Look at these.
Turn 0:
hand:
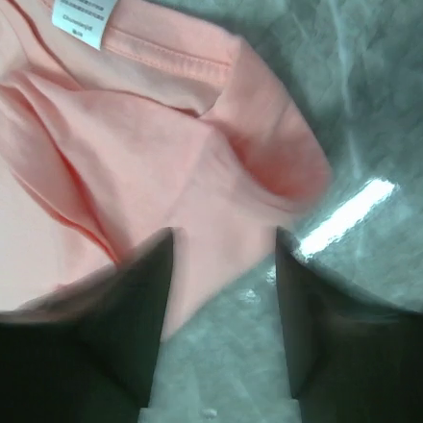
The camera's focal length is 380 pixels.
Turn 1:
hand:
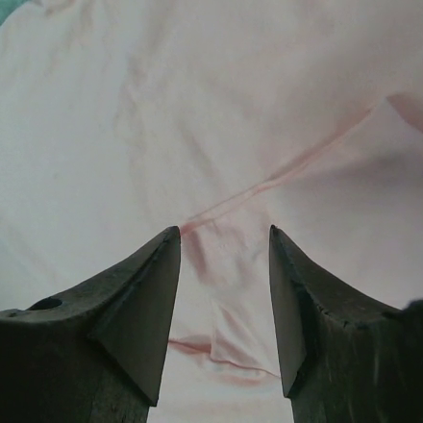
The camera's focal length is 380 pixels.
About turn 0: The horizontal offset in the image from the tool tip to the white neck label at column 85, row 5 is 68 millimetres to the left.
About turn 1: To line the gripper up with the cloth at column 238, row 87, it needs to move 6 millimetres to the right.
